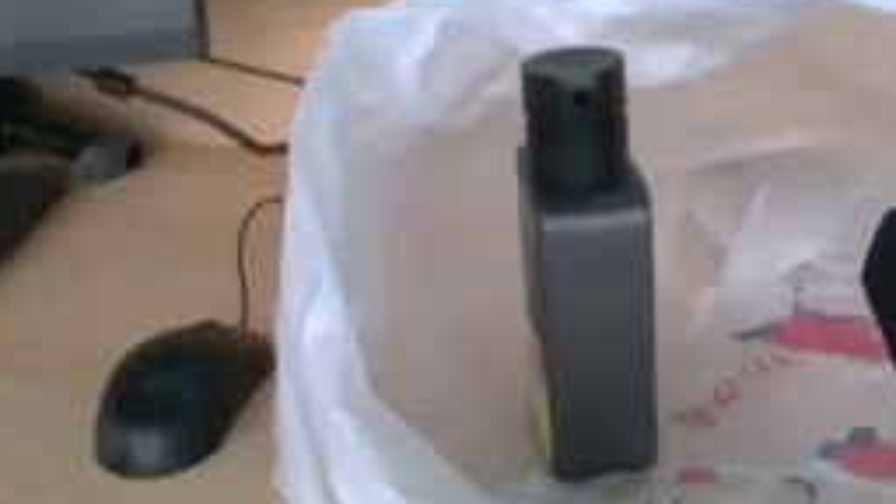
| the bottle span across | 3.7 centimeters. |
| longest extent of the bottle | 13.8 centimeters. |
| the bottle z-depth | 35.3 centimeters. |
